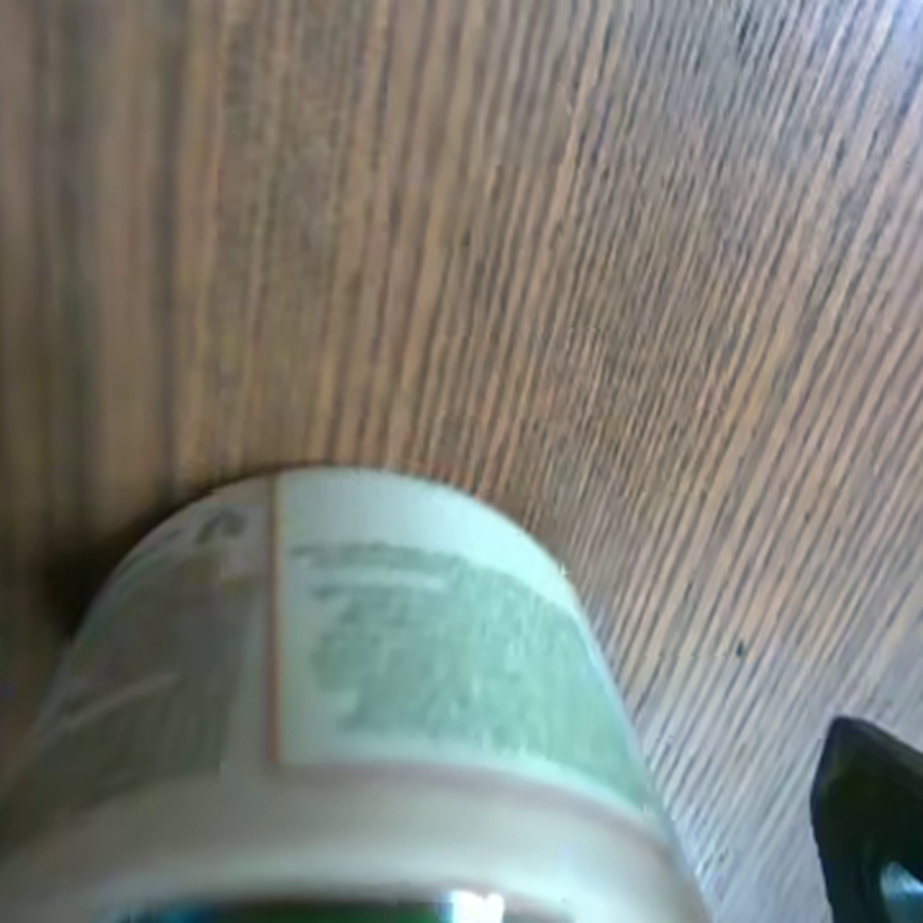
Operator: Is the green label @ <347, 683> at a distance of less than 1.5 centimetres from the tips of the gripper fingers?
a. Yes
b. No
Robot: b
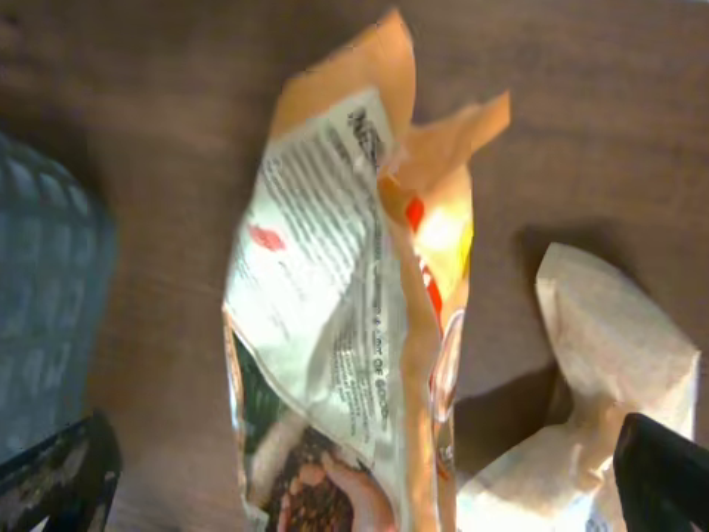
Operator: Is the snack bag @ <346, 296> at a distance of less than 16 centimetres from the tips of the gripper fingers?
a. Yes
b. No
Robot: a
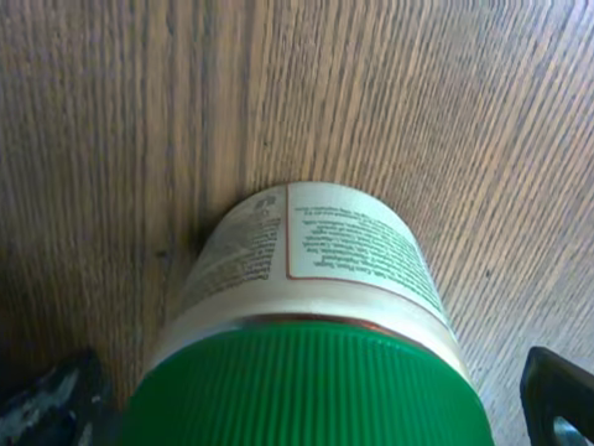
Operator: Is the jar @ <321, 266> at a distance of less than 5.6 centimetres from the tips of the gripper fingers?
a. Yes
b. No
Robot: a
